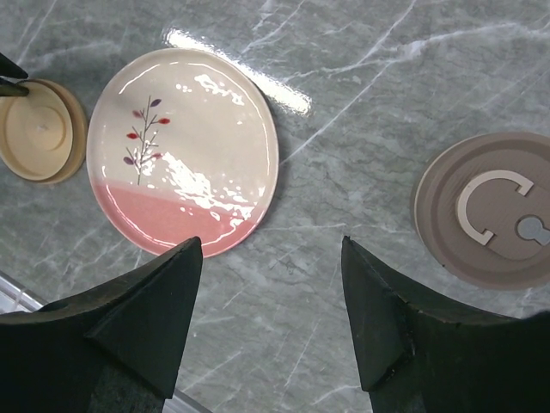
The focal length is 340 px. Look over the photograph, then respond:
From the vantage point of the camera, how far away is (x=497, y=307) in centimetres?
30.8

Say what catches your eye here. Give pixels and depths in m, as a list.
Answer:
- table (361, 86): 0.308 m
- plate (185, 129): 0.338 m

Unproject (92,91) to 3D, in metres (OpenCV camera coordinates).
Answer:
(-0.204, -0.122, 0.361)

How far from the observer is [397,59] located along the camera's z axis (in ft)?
0.98

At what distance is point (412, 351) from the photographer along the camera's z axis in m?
0.07

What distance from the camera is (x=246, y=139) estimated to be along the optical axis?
0.33 metres

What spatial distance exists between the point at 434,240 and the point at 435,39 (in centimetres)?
17.6

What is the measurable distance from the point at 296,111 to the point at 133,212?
0.660 ft

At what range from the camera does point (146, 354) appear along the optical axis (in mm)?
92

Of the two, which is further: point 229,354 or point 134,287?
point 229,354

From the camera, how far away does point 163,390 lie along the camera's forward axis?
0.343 feet

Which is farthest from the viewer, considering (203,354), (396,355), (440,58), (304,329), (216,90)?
(203,354)

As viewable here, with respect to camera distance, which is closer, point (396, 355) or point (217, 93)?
point (396, 355)

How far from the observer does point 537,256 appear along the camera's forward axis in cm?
24.2

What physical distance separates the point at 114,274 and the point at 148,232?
7.5 cm

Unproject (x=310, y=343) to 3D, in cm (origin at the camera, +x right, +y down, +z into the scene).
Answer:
(3.0, 14.4, 34.8)

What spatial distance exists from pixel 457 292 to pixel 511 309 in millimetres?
49

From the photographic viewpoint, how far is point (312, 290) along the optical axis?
0.34 metres
